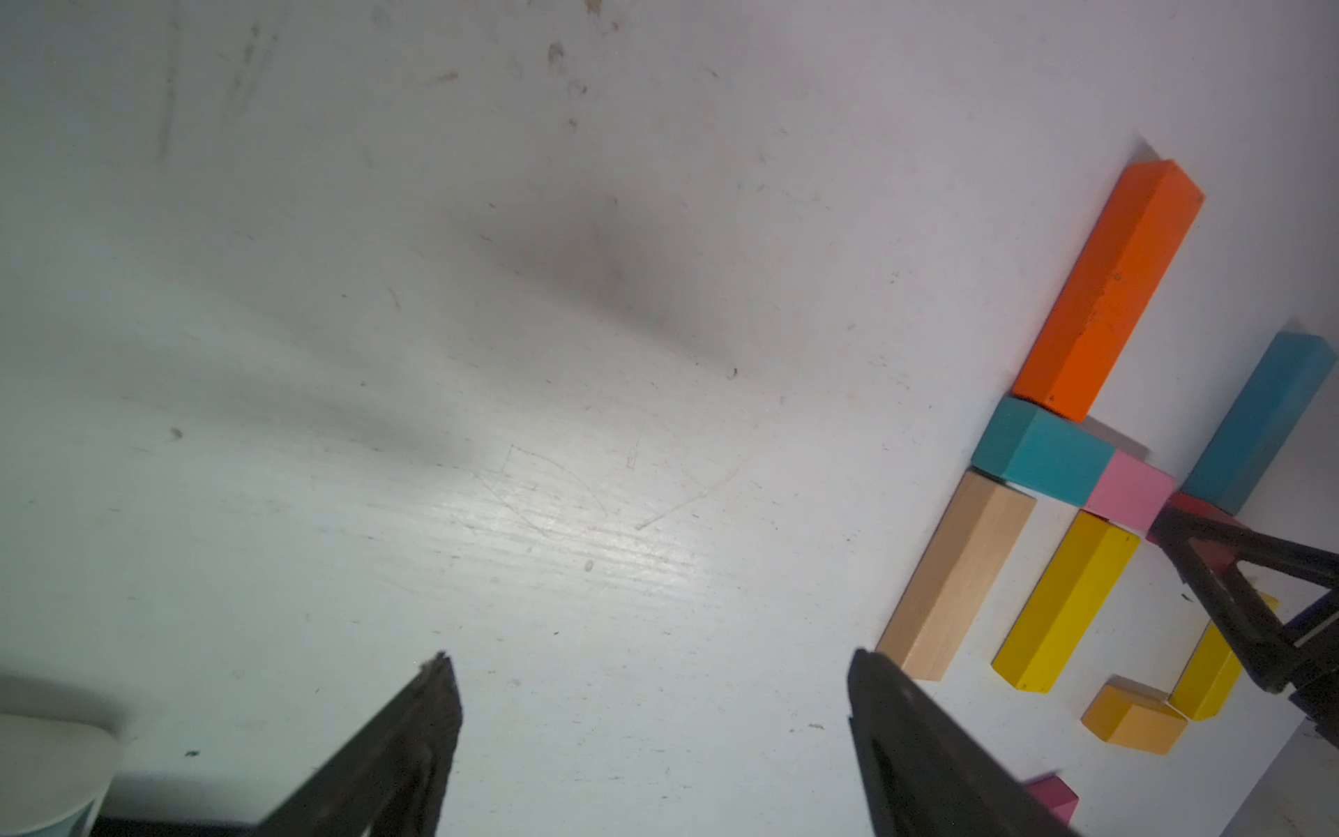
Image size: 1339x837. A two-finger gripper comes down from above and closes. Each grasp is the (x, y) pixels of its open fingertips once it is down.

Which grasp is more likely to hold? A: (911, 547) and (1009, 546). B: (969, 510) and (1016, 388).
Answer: A

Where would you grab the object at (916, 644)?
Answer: [[1034, 518], [1101, 414]]

